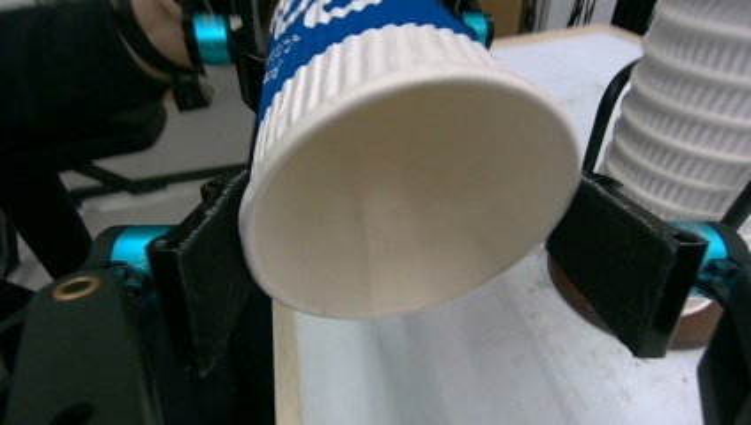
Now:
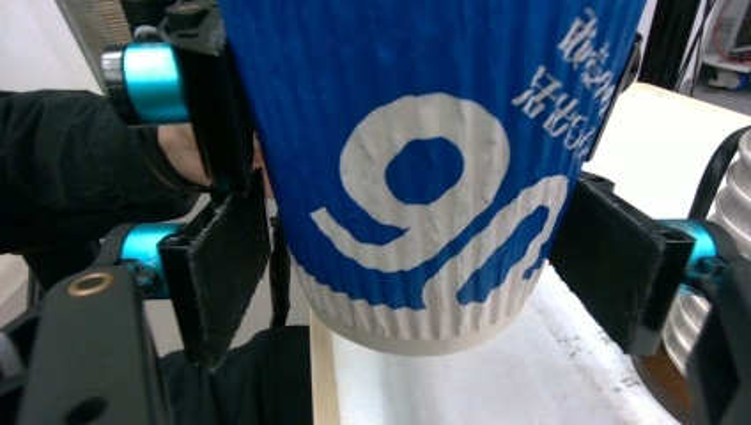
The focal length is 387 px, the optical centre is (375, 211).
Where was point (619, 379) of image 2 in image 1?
[534, 283]
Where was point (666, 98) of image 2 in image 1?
[624, 39]
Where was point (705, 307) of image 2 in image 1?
hidden
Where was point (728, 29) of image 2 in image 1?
out of view
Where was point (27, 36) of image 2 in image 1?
out of view
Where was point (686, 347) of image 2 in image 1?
hidden
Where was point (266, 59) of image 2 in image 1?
out of view
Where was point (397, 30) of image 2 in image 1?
out of view
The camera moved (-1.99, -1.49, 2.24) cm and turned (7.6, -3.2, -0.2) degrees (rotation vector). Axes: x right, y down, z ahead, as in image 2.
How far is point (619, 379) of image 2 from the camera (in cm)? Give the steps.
Same point in image 1: (534, 283)
Lens distortion: small
Without the rotation = (534, 283) rotated by (-7.6, 3.2, 0.2) degrees = (566, 341)
Disparity in x = 566 - 619 = -53 px
Pixels from centre = 566 - 375 = 191 px
Depth = (focal length × move right - pixels from centre × move ahead) / disparity = (387 × (-1.99) - 191 × 2.24) / (-53) = (-770.13 - 427.84) / (-53) = -1197.97 / (-53) = 22.6 cm
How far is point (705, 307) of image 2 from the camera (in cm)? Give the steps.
Same point in image 1: hidden, so can't triangulate
Estimated depth ≈ 18.0 cm
